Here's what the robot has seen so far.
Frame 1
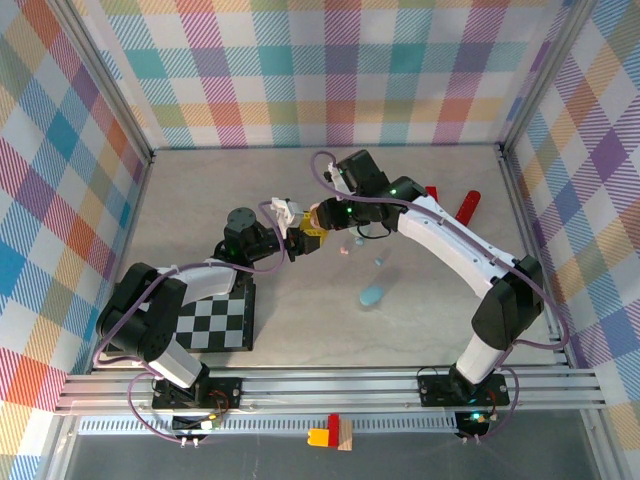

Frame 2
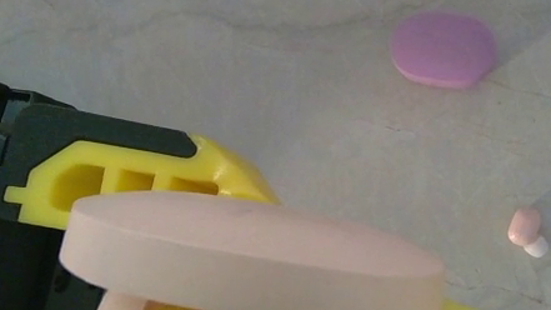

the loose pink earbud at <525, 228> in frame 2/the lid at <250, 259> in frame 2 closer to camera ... lid
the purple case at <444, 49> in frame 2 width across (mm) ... 43
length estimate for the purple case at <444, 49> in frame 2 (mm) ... 60
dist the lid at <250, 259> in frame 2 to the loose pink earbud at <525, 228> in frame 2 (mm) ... 241
